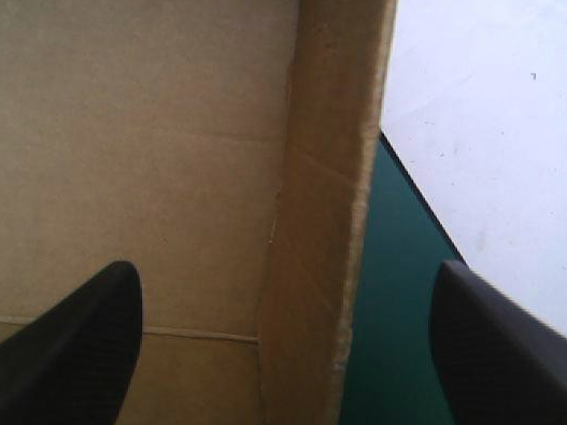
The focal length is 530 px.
- jaws-to-brown box at <98, 89> translation (cm): left: 6.9; up: 2.7; forward: 9.2
